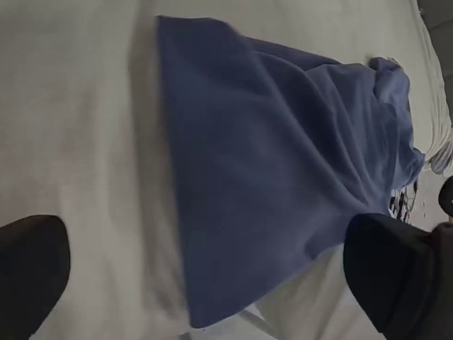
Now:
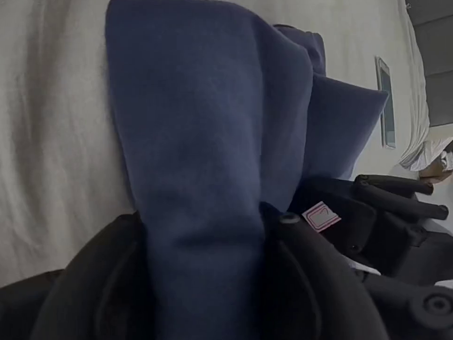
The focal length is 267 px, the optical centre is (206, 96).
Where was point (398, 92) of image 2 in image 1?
[416, 94]
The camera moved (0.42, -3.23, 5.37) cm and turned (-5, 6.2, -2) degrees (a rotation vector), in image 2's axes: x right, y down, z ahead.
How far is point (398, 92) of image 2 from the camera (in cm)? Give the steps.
Match in image 1: (416, 94)
Lens distortion: too large to triangulate
Estimated depth ≈ 50.5 cm
